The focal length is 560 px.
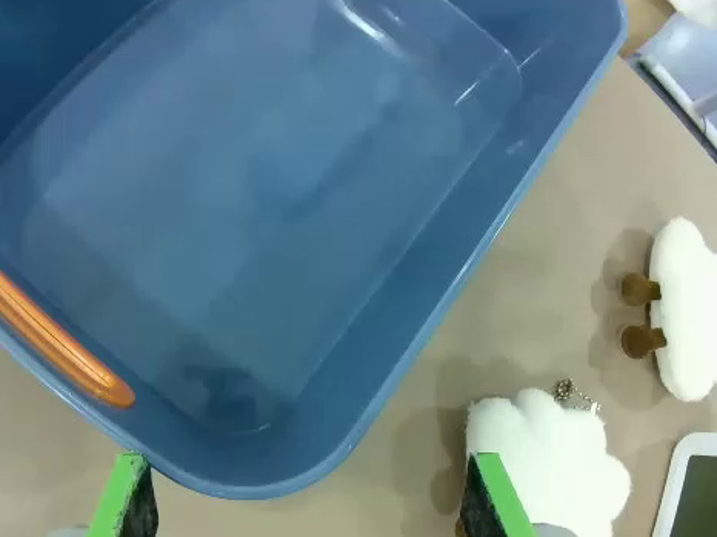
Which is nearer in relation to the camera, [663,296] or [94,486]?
[94,486]

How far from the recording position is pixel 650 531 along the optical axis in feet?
0.86

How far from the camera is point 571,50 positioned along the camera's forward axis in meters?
0.25

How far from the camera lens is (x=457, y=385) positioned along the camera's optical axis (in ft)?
0.83

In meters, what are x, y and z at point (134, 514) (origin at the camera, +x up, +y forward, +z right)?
(-0.053, 0.107, -0.049)

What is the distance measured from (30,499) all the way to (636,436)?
1.006ft

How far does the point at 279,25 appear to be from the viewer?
0.884ft

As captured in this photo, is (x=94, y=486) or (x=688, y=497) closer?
(x=94, y=486)

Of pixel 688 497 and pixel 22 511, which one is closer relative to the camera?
pixel 22 511

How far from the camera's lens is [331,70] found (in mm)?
269

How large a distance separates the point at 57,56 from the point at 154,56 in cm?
4.9

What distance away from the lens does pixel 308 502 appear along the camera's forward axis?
0.23 m

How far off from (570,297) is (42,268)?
0.840 ft

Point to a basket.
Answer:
(471, 257)

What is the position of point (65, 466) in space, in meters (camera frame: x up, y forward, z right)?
(-0.084, 0.208, -0.127)

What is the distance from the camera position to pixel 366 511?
231 millimetres

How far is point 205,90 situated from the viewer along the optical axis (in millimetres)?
252

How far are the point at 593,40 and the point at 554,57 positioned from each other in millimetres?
28
